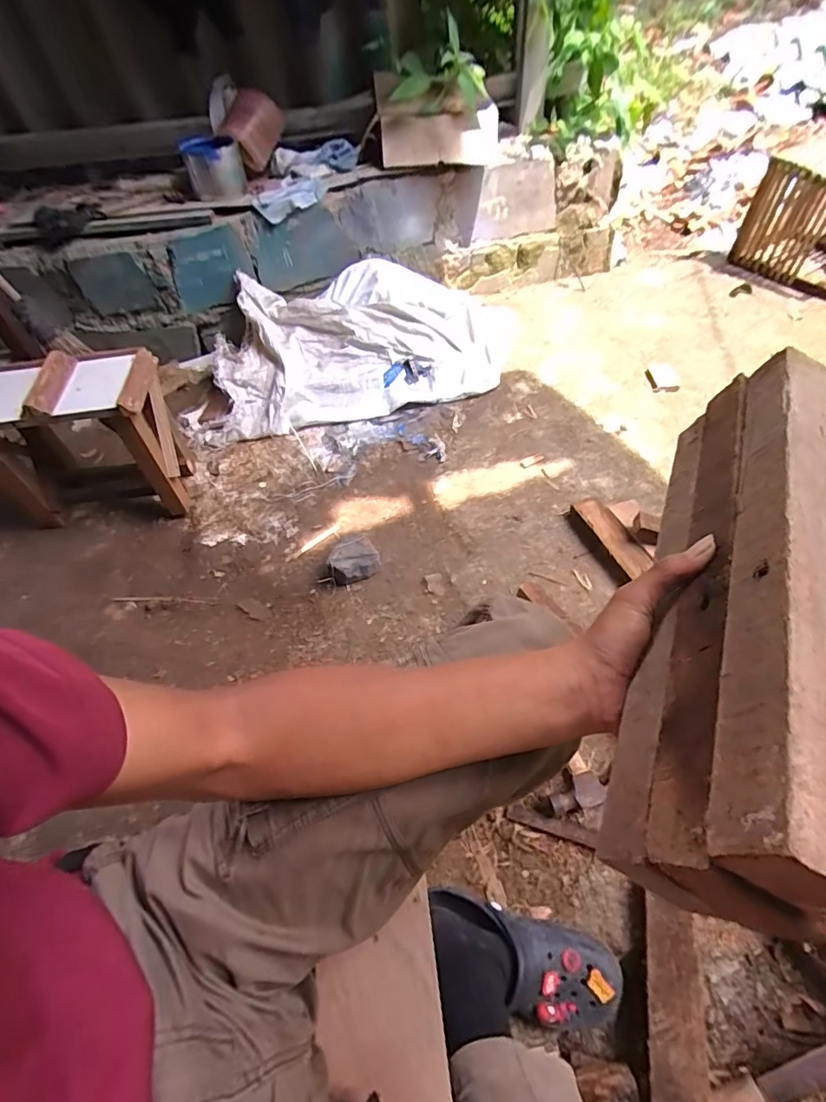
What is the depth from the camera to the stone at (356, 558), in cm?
104.0
